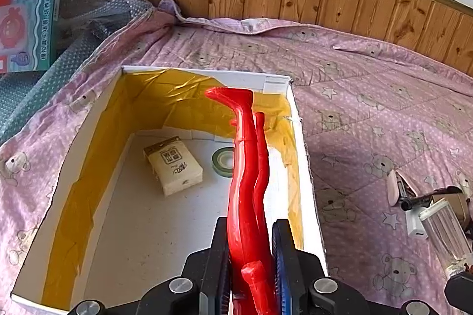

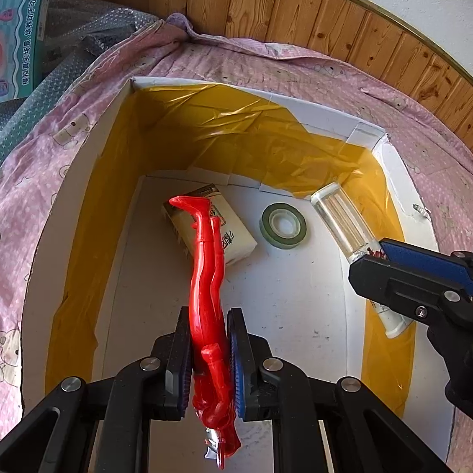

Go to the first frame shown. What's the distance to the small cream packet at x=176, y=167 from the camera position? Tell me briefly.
About 14.8 inches.

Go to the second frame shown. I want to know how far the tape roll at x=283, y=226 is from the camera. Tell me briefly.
The tape roll at x=283, y=226 sits about 9.8 inches away.

